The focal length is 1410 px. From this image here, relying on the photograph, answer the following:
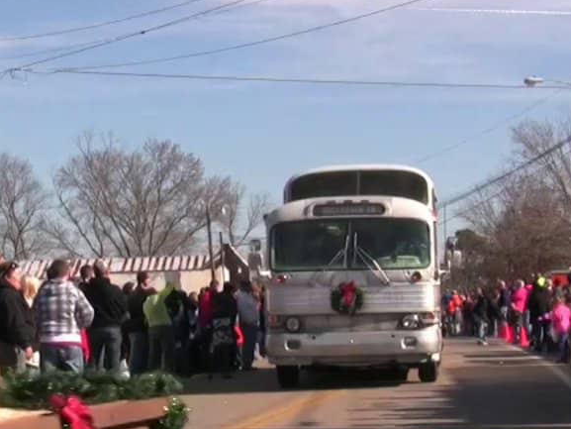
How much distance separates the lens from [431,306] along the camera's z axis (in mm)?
20618

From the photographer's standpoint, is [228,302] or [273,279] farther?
[228,302]

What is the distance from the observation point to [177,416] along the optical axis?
5.10m

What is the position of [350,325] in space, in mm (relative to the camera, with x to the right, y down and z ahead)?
(938, 1597, 20390)

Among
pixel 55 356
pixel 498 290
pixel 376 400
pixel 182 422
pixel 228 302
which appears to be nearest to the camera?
pixel 182 422

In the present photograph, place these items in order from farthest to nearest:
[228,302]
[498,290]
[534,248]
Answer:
1. [534,248]
2. [498,290]
3. [228,302]

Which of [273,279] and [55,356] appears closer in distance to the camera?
[55,356]

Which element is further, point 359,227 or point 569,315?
point 569,315

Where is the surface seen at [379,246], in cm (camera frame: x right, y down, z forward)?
(136, 46, 2057)

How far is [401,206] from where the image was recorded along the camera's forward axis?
20855 millimetres

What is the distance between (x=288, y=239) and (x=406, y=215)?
5.77 feet

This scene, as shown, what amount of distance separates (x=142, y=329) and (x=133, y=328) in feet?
0.74

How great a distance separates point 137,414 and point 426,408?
12.8 meters

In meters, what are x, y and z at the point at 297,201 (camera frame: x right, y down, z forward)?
(0.18, -0.20, 21.85)

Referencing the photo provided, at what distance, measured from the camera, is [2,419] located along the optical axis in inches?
157

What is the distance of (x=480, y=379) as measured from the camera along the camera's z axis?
74.8 ft

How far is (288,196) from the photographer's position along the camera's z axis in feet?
77.0

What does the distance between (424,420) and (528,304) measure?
70.7 ft

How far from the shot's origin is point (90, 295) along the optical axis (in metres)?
18.4

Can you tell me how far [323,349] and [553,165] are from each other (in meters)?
47.9

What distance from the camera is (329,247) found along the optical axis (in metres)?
20.6

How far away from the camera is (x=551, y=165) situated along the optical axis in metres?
66.8

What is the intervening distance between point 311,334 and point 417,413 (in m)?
4.16
